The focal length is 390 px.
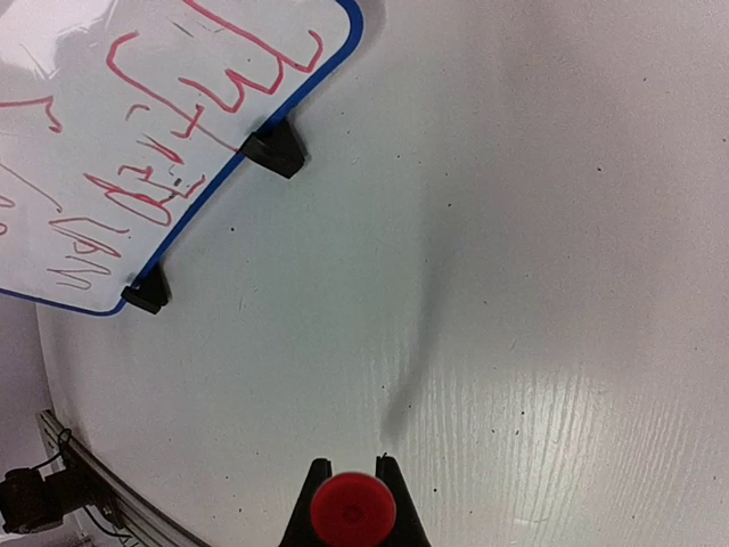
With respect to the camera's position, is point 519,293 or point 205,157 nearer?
point 519,293

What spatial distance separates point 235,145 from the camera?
18.5cm

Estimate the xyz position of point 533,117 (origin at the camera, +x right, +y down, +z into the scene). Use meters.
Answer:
(0.072, -0.064, 0.139)

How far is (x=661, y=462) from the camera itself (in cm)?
12.0

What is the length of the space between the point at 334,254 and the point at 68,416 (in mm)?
581

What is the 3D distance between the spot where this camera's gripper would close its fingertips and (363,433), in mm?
106

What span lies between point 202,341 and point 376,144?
0.177 m

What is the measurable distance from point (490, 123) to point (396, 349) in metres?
0.109

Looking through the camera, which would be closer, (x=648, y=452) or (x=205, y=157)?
(x=648, y=452)

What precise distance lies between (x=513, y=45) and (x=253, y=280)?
0.183 metres

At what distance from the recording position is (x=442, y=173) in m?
0.161

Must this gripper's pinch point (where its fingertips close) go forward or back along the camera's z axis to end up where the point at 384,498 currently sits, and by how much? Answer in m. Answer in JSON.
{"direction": "back", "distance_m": 0.022}

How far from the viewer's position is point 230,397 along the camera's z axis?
24.7cm

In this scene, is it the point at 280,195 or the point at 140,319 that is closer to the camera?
the point at 280,195

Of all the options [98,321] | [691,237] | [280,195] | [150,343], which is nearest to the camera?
[691,237]

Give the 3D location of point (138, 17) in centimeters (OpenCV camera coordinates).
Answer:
(-8.5, -10.1, 11.3)

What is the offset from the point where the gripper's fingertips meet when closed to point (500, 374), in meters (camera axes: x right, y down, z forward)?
(0.060, -0.009, 0.063)

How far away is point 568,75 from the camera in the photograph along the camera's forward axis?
0.421 feet

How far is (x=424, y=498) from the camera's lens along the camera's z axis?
181 mm

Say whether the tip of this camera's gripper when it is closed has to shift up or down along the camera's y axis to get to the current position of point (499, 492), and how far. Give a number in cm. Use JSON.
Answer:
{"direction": "down", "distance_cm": 5.3}

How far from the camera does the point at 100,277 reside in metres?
0.242

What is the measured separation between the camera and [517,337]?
0.152 meters

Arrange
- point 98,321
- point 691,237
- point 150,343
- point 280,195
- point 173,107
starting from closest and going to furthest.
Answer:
point 691,237, point 173,107, point 280,195, point 150,343, point 98,321

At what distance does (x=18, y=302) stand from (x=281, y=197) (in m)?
0.618

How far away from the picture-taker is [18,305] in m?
0.497

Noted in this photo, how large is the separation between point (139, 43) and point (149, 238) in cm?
13.1

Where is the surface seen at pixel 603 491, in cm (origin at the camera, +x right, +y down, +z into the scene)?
(11.2, 9.7, 13.4)
